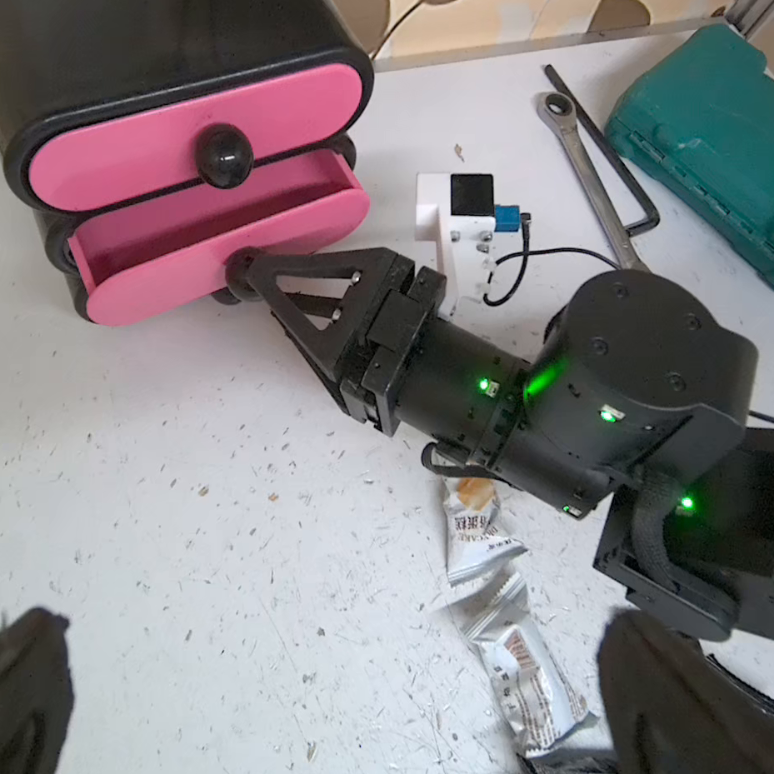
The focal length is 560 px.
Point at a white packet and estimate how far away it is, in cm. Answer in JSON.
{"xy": [545, 710], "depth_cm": 32.1}
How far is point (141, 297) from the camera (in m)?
0.328
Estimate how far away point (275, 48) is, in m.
0.285
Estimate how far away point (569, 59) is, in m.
0.600
